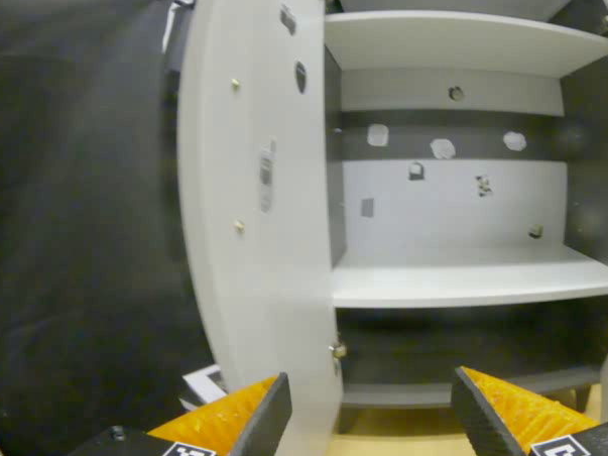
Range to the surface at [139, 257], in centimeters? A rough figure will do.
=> Approx. 86 centimeters.
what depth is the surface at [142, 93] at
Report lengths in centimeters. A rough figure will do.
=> Approx. 82 centimeters.
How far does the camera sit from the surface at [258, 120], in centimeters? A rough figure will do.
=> Approx. 21 centimeters.
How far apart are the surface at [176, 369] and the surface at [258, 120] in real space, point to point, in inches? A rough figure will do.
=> Approx. 40 inches.
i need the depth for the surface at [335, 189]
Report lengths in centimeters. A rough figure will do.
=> Approx. 54 centimeters.
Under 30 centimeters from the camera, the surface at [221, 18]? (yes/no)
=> Yes.
